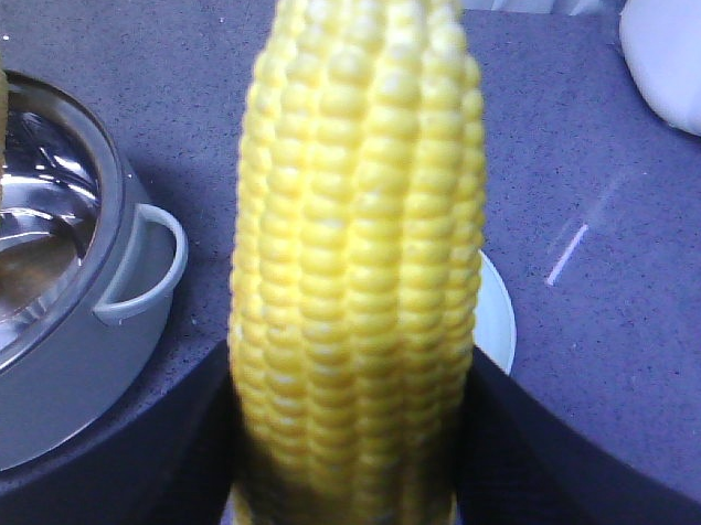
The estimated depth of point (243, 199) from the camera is 0.092 meters.
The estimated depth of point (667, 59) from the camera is 0.494 meters.
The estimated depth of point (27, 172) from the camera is 0.425 meters.
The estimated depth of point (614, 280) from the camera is 0.445 meters.
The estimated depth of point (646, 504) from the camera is 0.065 meters.
